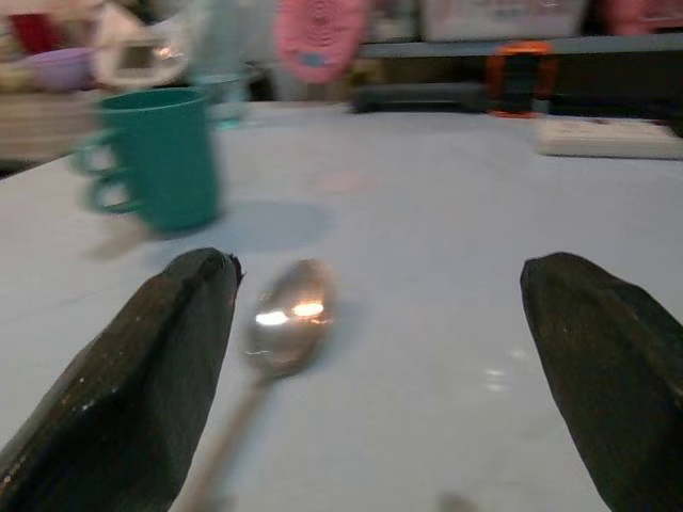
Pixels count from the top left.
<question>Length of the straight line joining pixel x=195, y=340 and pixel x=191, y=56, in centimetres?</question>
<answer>58.5 cm</answer>
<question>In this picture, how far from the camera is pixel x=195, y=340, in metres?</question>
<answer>0.074 m</answer>
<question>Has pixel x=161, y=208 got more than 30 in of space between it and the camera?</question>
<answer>no</answer>
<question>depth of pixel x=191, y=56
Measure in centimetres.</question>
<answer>56.5 cm</answer>
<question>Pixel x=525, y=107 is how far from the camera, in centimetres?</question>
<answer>55.6 cm</answer>
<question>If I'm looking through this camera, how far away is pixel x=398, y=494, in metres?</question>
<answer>0.149 m</answer>
